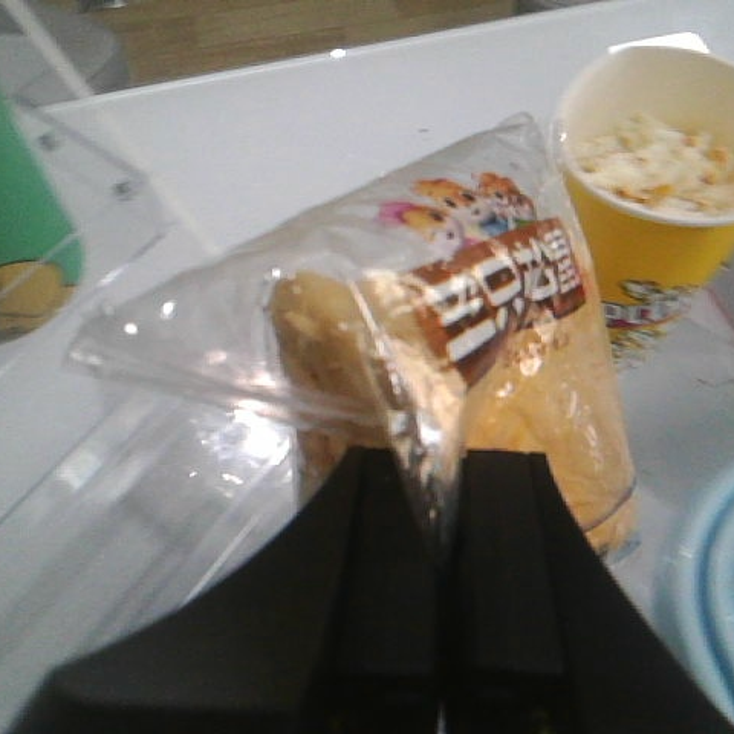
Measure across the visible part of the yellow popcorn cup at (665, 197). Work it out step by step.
Physical size ~ 11.5 cm
Edge pixels: (560, 104), (729, 254)
Apparent size = sqrt((729 - 560)**2 + (254 - 104)**2) = 226 px
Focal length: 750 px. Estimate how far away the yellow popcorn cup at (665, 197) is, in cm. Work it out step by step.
Distance = focal length * physical size / apparent size = 750 * 11.5 / 226 = 38.2 cm
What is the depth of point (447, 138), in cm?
61.0
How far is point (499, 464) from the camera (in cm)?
10.8
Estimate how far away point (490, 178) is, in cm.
14.4
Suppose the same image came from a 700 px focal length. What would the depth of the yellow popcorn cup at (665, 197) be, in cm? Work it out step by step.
Distance = focal length * physical size / apparent size = 700 * 11.5 / 226 = 35.6 cm
